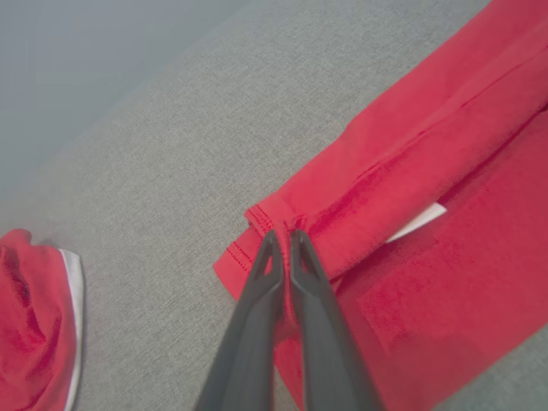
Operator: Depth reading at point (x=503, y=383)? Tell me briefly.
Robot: Around 4.1 inches.
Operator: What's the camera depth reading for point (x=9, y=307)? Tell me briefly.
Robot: Point (x=9, y=307) sits about 6.8 inches away.
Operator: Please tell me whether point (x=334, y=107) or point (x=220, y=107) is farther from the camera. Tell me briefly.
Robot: Point (x=220, y=107) is the farther one.
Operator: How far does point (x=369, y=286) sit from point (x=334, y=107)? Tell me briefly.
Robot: I'd say 4.7 inches.
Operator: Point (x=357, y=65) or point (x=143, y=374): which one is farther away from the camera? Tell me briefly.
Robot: It would be point (x=357, y=65).
